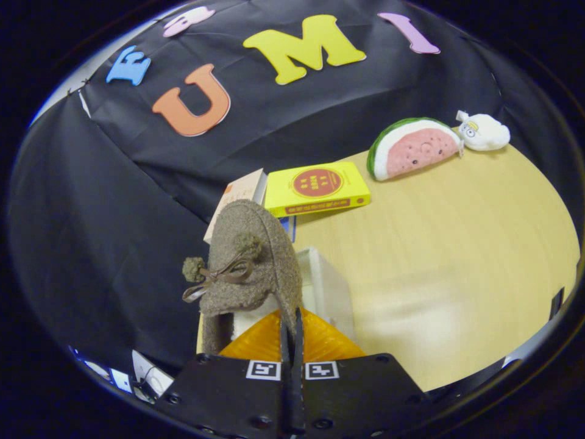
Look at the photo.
Q: Which of the white storage box at 325,286 and pixel 361,124 is at the greater distance from the camera?
Options: pixel 361,124 | the white storage box at 325,286
A: pixel 361,124
Q: I'd like the distance from the camera to pixel 359,307.
Options: 20.1 centimeters | 31.7 centimeters
A: 31.7 centimeters
Q: What's the distance to pixel 242,191 from the camera position?
Options: 59.4 centimeters | 130.3 centimeters | 285.9 centimeters
A: 59.4 centimeters
Q: camera to pixel 411,189 distance pls
Options: 42.7 centimeters | 92.4 centimeters | 136.0 centimeters | 62.8 centimeters
A: 42.7 centimeters
Q: From where this photo was taken, how far away is pixel 311,238?
Options: 48.9 centimeters | 83.6 centimeters | 28.6 centimeters
A: 48.9 centimeters
Q: does pixel 296,84 sit closer to the lens than pixel 359,363 does
Options: Yes | No
A: No
